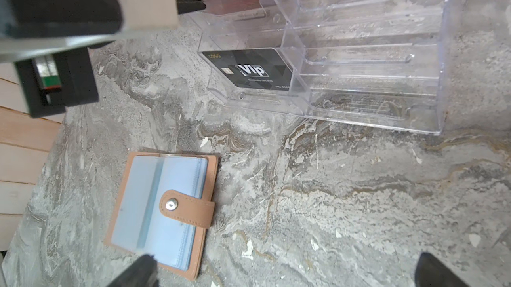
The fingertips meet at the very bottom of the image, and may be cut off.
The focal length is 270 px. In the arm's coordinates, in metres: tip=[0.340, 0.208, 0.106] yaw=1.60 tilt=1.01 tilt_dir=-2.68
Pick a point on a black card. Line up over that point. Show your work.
Black card: pixel (254, 67)
Going straight down, the gripper lands at: (372, 258)
Offset right in the picture ≈ -0.065 m
Offset up in the picture ≈ 0.129 m
Picture right, in the arm's axes = (cos(yaw), sin(yaw)) = (cos(1.60), sin(1.60)) = (-0.029, 1.000)
Picture up, in the arm's axes = (-sin(yaw), cos(yaw)) = (-1.000, -0.029)
Move = offset right × picture right + offset up × picture up = -0.065 × (-0.029, 1.000) + 0.129 × (-1.000, -0.029) = (-0.127, -0.069) m
Goal = tip + move = (0.340, 0.208) + (-0.127, -0.069) = (0.213, 0.139) m
Distance to move = √((-0.127)² + (-0.069)²) = 0.145 m
Lined up already (within 0.02 m)? 0.145 ≥ 0.02, so no
